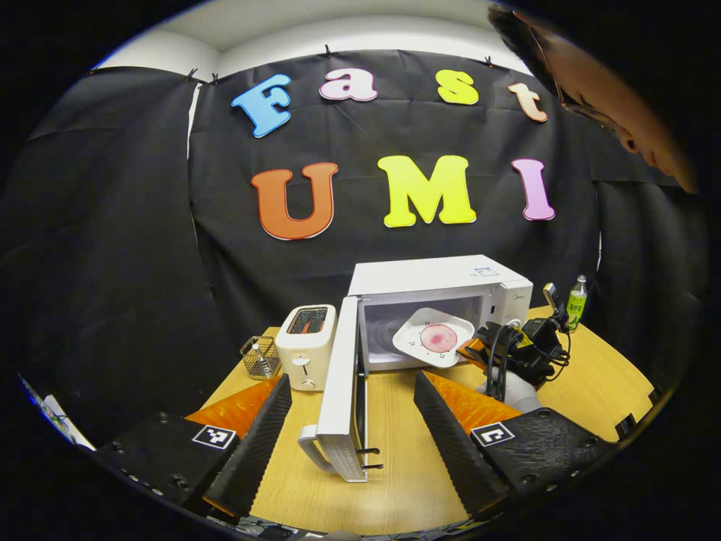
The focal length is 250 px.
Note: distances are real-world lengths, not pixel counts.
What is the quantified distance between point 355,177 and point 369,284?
47.7cm

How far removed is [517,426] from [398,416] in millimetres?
408

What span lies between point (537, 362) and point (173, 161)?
3.716 feet

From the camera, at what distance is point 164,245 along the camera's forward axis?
602 millimetres

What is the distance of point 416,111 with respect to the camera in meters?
0.717

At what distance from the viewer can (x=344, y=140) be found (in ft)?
2.431

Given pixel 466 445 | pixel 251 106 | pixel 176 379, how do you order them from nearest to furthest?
pixel 466 445
pixel 176 379
pixel 251 106

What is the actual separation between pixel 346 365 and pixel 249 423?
17.6 centimetres

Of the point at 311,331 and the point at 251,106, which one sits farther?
the point at 251,106

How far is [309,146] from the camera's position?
736mm

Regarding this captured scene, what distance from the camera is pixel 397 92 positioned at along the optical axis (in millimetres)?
691

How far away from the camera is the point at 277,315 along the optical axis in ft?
2.773

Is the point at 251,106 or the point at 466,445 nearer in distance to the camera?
the point at 466,445

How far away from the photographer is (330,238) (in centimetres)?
80.0

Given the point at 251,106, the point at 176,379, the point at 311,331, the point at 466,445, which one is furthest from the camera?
the point at 251,106

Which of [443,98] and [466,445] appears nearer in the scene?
[466,445]

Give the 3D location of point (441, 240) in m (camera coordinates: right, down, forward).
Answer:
(0.287, -0.119, 0.818)

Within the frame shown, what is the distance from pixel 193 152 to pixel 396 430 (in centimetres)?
115.2

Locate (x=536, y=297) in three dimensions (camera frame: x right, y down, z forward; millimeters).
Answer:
(746, 123, 827)

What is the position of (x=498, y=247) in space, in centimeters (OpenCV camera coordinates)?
(51.3, -9.8, 79.6)

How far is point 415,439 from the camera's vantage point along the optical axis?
1.043 feet

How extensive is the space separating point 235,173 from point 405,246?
681 mm

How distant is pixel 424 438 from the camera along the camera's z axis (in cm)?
31.7
